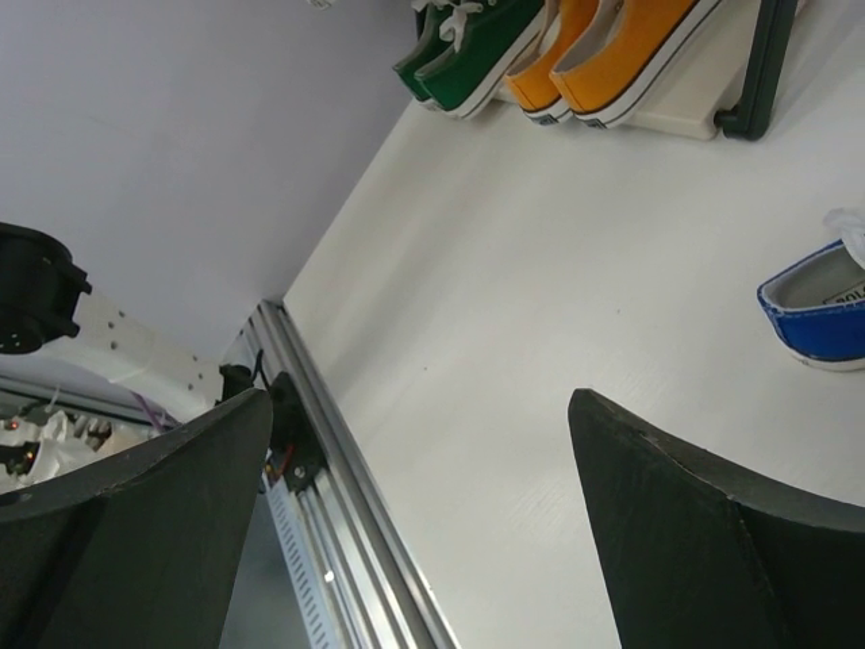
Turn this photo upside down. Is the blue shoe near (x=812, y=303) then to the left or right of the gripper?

Left.

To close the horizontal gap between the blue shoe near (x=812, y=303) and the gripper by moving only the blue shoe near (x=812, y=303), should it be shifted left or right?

Left.

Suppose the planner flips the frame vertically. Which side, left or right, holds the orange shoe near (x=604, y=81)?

Right.

